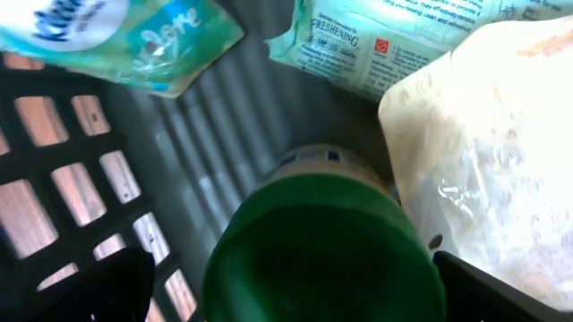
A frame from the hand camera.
Distance check: which is farther from the gripper's fingertips, the green-capped container at (308, 227) or the white bag at (492, 153)?
[A] the white bag
[B] the green-capped container
-> A
As pictured, is the tissue pack to the right or the left of the gripper fingers?
[A] right
[B] left
-> B
If the white bag at (492, 153) is your reference, is the tissue pack up or down in this image?
[A] up
[B] down
-> A
